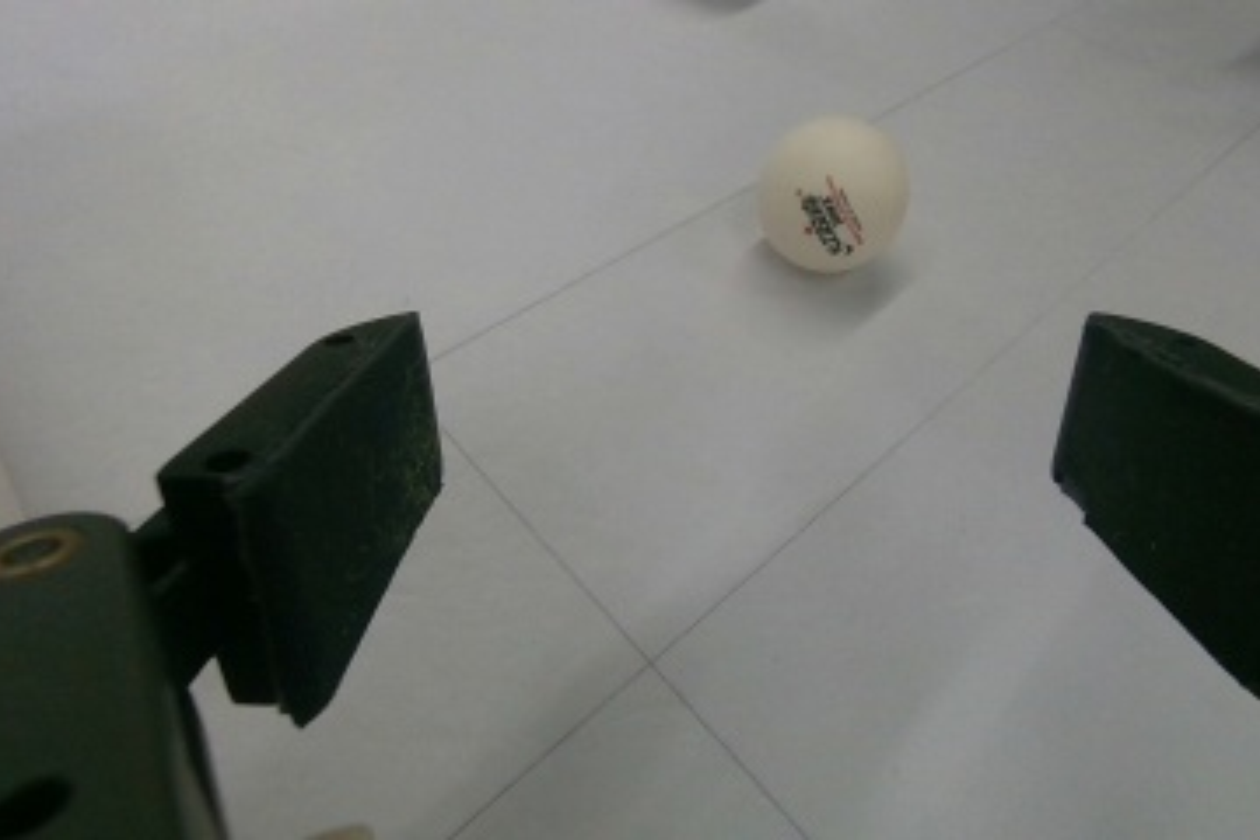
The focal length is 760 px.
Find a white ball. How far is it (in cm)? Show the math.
Position in the image: (831, 187)
Endpoints: (834, 117), (834, 271)
Apparent span = 271 - 117 = 154 px
Real span ≈ 3.8 cm
Depth = focal length * real span / apparent span = 760 * 3.8 / 154 = 18.8 cm
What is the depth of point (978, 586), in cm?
15.7
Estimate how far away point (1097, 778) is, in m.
0.135
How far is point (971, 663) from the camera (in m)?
0.147
